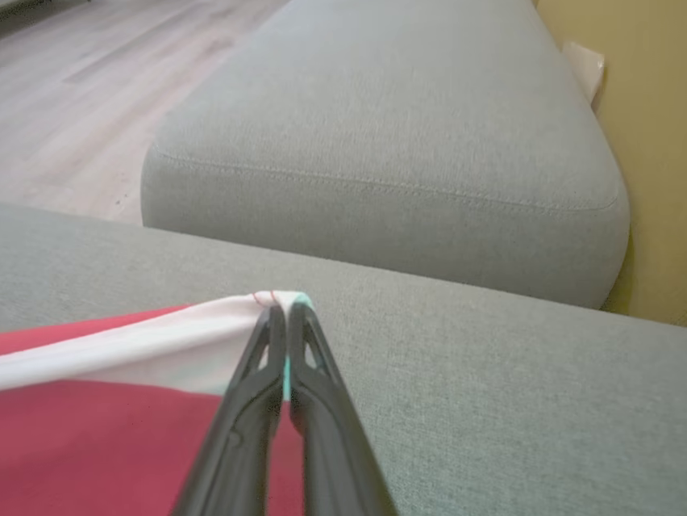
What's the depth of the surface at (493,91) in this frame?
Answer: 53.7 cm
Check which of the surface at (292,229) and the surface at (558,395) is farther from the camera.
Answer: the surface at (292,229)
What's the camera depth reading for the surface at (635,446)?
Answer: 19.7 cm
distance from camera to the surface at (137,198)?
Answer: 94.0 cm
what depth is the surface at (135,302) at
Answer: 23.0 cm
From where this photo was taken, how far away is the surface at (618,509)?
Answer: 17.2 cm
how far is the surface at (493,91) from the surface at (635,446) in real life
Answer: 45.1 cm
